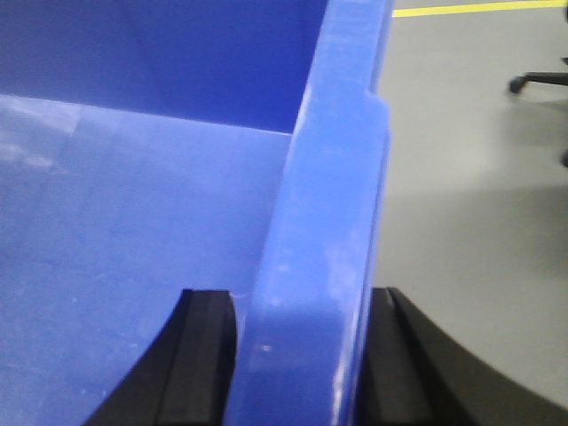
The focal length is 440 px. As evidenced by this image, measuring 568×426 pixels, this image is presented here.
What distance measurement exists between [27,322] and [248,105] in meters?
0.181

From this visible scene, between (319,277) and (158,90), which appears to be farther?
(158,90)

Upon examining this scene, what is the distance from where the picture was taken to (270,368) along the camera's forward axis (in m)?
0.084

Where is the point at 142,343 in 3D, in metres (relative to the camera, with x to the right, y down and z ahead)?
(-0.081, 0.081, 0.248)

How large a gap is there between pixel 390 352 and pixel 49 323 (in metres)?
0.237

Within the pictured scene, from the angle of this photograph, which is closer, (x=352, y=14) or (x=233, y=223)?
(x=352, y=14)

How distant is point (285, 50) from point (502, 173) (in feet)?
4.632

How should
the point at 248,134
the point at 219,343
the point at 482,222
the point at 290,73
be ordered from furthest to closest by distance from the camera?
the point at 482,222
the point at 248,134
the point at 290,73
the point at 219,343

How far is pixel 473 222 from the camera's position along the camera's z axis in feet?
4.702

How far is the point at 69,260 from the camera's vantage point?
10.75 inches

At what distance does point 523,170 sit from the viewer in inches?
58.23

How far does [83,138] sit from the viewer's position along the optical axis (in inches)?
12.30

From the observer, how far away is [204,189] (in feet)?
0.916

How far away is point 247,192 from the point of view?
0.291 metres

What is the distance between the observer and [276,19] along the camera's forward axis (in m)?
0.217

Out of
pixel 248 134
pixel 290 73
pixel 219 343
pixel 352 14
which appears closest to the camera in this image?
pixel 219 343

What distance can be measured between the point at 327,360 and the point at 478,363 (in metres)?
0.026

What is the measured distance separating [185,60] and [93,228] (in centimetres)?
12.1

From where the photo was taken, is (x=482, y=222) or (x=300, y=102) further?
(x=482, y=222)

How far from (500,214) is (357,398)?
1.460 meters

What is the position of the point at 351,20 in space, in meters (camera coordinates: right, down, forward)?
(0.017, -0.045, 0.114)

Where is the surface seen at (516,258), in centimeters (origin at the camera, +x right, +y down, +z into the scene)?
(68.2, 17.9, 132.2)

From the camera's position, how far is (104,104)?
302 mm
